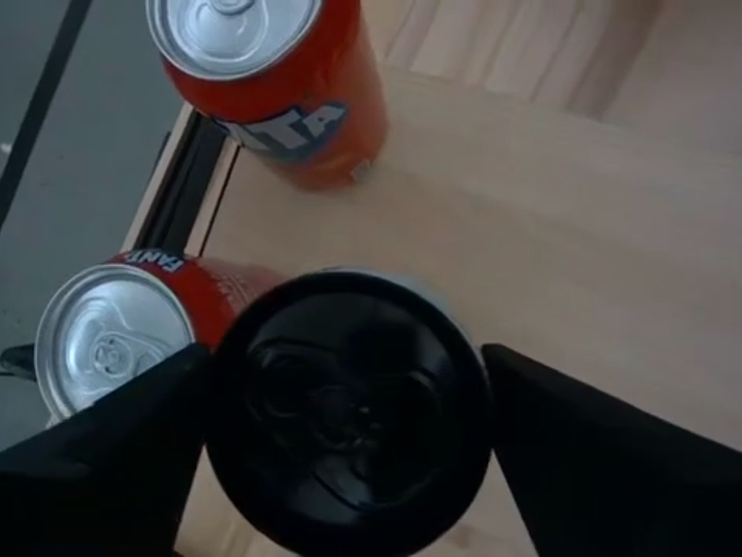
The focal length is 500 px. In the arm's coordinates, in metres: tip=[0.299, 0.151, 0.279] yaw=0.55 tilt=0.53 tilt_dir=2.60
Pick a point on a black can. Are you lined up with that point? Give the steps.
Black can: at (351, 424)
Spot straight below the gripper: (347, 370)
Offset right in the image ≈ 0.004 m
Offset up in the image ≈ -0.009 m
Image right, in the arm's axes = (cos(yaw), sin(yaw)) = (cos(0.55), sin(0.55)) = (0.853, 0.523)
Image up, in the arm's axes = (-sin(yaw), cos(yaw)) = (-0.523, 0.853)
Move = offset right × image right + offset up × image up = 0.004 × (0.853, 0.523) + (-0.009) × (-0.523, 0.853) = (0.008, -0.006) m
Target = tip + move = (0.299, 0.151) + (0.008, -0.006) = (0.307, 0.145) m
Length of the move = √(0.008² + (-0.006)²) = 0.010 m
Lined up (within 0.02 m)? 0.010 < 0.02, so yes
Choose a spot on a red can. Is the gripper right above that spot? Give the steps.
Red can: at (269, 59)
Spot straight below the gripper: (347, 370)
Offset right in the image ≈ -0.022 m
Offset up in the image ≈ 0.083 m
Image right, in the arm's axes = (cos(yaw), sin(yaw)) = (cos(0.55), sin(0.55)) = (0.853, 0.523)
Image up, in the arm's axes = (-sin(yaw), cos(yaw)) = (-0.523, 0.853)
Move = offset right × image right + offset up × image up = -0.022 × (0.853, 0.523) + 0.083 × (-0.523, 0.853) = (-0.062, 0.059) m
Target = tip + move = (0.299, 0.151) + (-0.062, 0.059) = (0.237, 0.210) m
Length of the move = √((-0.062)² + 0.059²) = 0.086 m
Lined up (within 0.02 m)? 0.086 ≥ 0.02, so no
